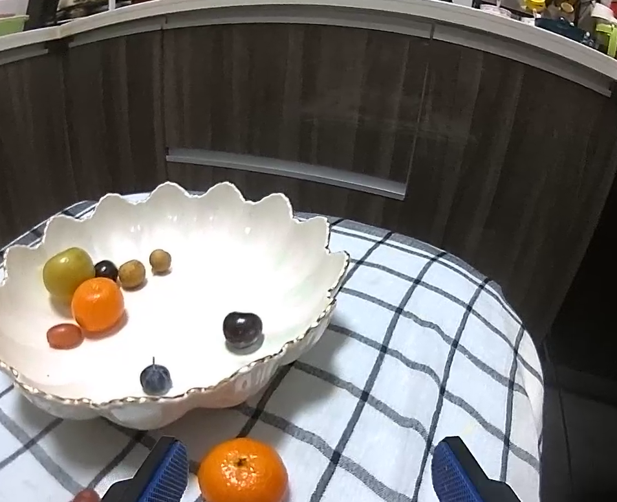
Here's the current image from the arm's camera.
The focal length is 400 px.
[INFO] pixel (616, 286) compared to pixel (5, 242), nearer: Pixel (616, 286)
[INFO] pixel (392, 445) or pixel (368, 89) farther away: Pixel (368, 89)
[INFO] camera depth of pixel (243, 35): 75.5 centimetres
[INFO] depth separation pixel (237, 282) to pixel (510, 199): 37.3 centimetres
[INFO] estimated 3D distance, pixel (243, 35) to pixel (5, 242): 81.0 centimetres
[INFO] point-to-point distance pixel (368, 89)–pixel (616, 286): 57.0 centimetres
